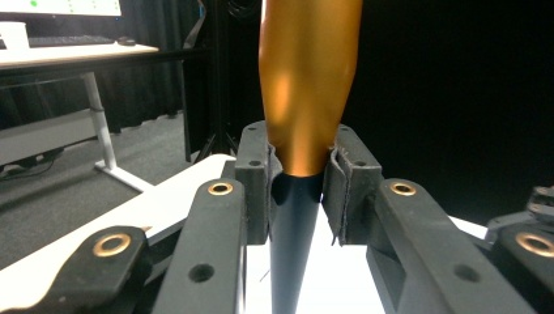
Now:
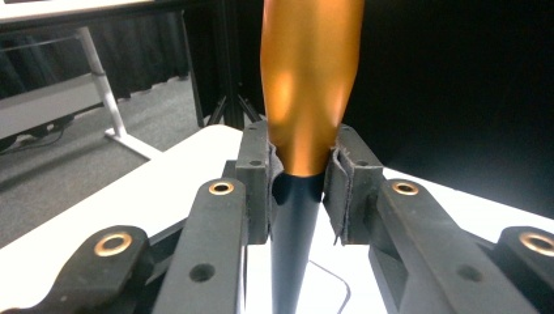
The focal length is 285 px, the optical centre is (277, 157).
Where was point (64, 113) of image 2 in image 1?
[57, 145]
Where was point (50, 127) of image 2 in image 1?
[39, 158]
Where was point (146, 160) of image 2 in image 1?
[138, 192]
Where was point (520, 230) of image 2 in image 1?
on the gripper
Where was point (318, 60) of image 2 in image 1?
moved
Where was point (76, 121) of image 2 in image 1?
[65, 153]
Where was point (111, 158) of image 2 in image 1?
[100, 189]
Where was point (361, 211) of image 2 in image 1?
on the gripper
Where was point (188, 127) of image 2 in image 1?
[176, 162]
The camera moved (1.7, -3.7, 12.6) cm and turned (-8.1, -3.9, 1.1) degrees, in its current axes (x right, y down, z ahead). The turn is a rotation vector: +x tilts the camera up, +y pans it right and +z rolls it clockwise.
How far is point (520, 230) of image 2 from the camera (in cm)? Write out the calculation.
Match in image 1: it moves with the camera, so can't triangulate
Depth by eye ≈ 6.5 cm
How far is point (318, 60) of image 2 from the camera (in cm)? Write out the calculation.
Match in image 1: it moved, so can't triangulate
Depth by eye ≈ 7.7 cm
